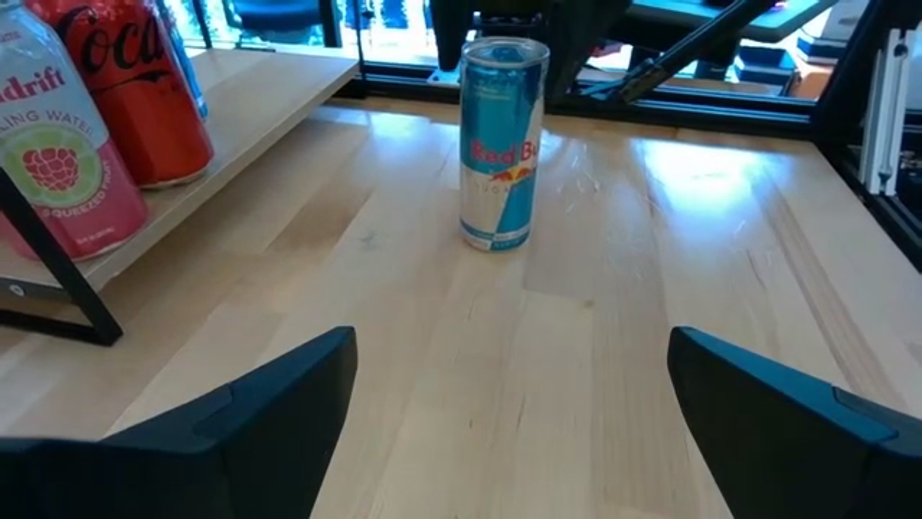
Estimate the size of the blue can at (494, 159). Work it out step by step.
Physical size ≈ 13.8 cm
Edge pixels: (485, 249), (507, 37)
Size in the image = sqrt((507 - 485)^2 + (249 - 37)^2) = 213 px
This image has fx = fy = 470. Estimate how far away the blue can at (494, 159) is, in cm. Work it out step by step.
Depth = focal length * physical size / size in the image = 470 * 13.8 / 213 = 30.5 cm
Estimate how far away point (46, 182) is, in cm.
21.9
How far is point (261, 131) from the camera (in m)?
0.386
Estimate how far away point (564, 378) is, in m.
0.258
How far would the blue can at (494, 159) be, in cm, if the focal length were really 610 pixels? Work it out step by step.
Depth = focal length * physical size / size in the image = 610 * 13.8 / 213 = 39.5 cm
